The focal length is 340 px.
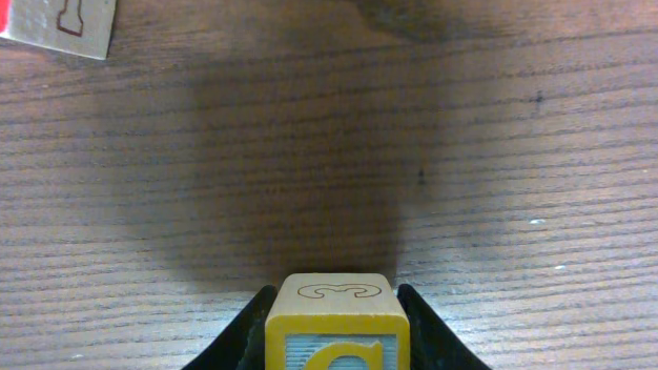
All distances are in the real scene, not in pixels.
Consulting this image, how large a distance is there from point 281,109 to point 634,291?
4.86 inches

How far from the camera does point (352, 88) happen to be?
90 millimetres

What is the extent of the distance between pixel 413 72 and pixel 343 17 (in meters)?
0.023

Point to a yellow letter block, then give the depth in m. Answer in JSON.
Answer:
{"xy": [336, 324], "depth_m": 0.070}

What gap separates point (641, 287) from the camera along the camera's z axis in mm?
106

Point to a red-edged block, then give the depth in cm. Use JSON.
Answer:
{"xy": [45, 17], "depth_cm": 6.4}

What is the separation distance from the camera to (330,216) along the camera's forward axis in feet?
0.320

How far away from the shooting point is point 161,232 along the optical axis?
97 mm

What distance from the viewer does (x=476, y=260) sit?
0.335 feet

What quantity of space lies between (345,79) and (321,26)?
14mm

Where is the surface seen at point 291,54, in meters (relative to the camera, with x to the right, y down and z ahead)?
(-0.010, -0.034, 0.088)

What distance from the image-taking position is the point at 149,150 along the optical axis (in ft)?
0.301

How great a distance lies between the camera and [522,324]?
0.108 meters

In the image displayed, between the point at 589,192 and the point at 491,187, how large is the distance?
0.030 metres

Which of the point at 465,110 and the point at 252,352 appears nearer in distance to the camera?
the point at 252,352

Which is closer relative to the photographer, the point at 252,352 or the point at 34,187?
the point at 252,352

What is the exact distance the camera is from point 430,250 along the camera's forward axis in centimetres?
10.1

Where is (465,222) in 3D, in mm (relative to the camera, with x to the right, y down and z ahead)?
(40, 11, 100)

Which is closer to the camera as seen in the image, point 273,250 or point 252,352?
point 252,352
